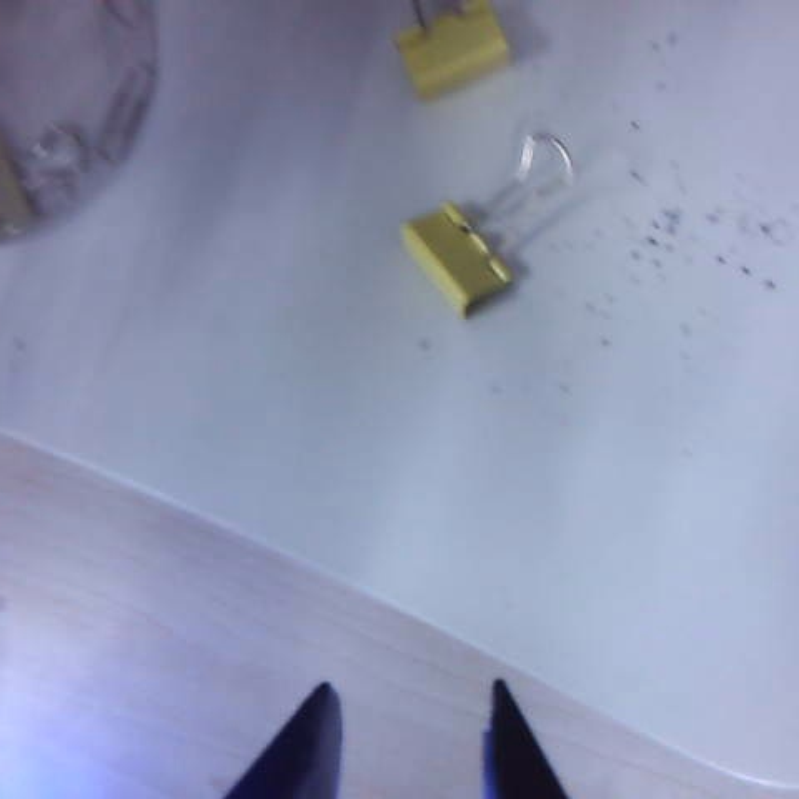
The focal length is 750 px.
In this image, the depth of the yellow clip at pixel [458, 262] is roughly 18.9 cm.
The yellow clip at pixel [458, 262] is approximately 1.7 cm in width.
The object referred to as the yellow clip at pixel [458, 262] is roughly 2.7 cm long.
